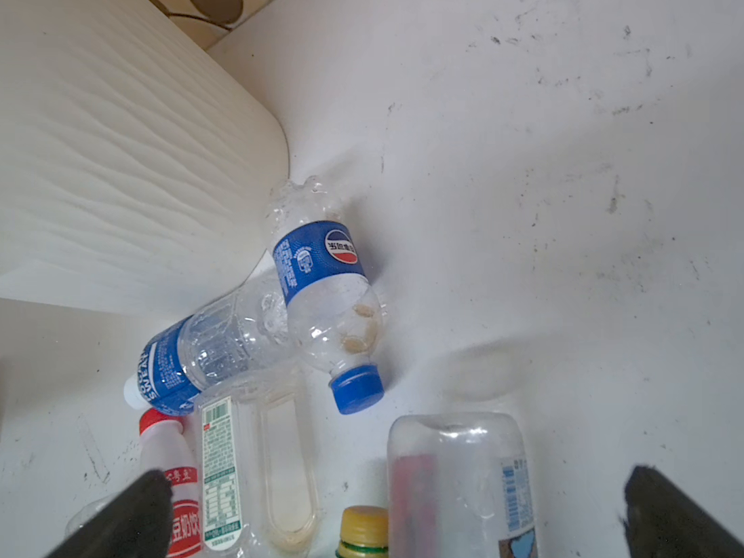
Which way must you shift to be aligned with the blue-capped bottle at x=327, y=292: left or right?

left

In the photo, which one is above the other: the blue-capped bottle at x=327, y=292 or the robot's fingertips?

the blue-capped bottle at x=327, y=292

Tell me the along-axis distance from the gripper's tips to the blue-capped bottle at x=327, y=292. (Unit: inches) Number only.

7.1

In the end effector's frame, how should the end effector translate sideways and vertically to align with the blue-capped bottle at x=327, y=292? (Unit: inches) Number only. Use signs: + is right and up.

[-1.7, -2.7]

